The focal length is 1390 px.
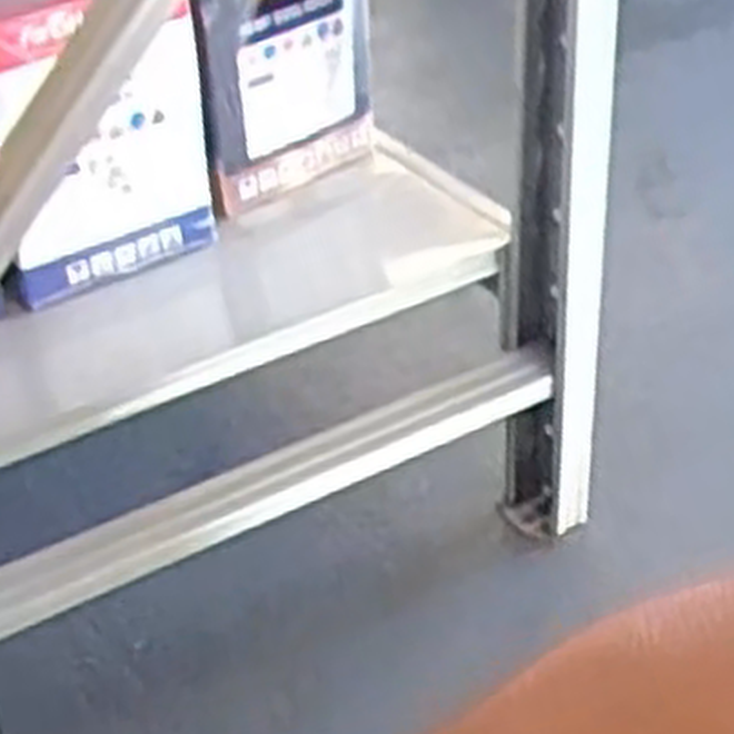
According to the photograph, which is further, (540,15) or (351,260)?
(351,260)

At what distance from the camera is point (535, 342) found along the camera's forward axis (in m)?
1.207

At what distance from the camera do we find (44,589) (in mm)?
995

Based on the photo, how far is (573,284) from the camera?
45.41 inches

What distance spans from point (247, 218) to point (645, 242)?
0.701 metres

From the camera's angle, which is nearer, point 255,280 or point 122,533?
point 122,533

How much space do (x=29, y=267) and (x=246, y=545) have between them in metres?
0.288

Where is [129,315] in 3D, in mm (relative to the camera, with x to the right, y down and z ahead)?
(-200, -44, 1170)

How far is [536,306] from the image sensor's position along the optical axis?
1.219 metres

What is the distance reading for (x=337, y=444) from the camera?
1.118 meters

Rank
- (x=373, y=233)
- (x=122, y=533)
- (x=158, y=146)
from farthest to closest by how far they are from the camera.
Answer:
(x=373, y=233) → (x=158, y=146) → (x=122, y=533)

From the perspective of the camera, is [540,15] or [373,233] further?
[373,233]

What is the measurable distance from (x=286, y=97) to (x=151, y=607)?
0.455 meters

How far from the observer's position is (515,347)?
121.2 centimetres

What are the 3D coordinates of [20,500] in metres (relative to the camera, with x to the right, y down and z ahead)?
(-0.333, 0.128, 1.319)

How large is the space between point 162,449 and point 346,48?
42.0 centimetres

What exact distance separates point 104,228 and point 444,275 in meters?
0.278

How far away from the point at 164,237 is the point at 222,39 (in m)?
0.166

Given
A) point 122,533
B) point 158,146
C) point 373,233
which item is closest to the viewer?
point 122,533

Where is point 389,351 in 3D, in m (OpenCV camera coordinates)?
(0.026, -0.017, 1.586)

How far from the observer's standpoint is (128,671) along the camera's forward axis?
118.1 cm

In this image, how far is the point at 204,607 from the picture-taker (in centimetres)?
117.6

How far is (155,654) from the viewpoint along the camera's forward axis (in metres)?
1.187
